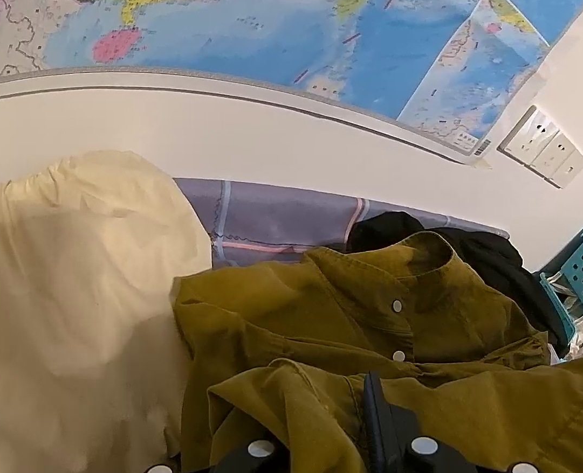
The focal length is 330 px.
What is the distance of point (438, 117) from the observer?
32.5 centimetres

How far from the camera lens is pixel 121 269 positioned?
174mm

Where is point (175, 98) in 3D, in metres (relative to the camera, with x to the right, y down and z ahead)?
(-0.097, -0.116, 0.242)

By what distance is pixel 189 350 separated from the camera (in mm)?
179

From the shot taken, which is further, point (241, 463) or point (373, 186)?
point (373, 186)

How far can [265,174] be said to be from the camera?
0.332 metres

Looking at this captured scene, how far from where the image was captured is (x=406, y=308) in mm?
307

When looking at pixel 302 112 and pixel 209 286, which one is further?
pixel 302 112

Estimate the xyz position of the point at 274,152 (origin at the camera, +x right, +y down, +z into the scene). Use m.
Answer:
(-0.018, -0.082, 0.315)

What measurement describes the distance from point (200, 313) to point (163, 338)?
0.027 meters

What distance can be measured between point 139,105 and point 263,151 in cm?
12.7

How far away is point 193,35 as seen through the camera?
20.8 centimetres

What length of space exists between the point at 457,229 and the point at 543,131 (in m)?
0.210

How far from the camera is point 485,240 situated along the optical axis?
1.525ft

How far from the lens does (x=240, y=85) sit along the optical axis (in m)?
0.252

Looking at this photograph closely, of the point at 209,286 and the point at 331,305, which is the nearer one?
the point at 209,286

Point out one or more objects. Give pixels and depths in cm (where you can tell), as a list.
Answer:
- wall map (230, 12)
- purple plaid bedsheet (273, 217): 35.5 cm
- cream garment (41, 319)
- olive-green button shirt (392, 341): 28.6 cm

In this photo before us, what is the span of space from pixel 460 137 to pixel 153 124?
336mm
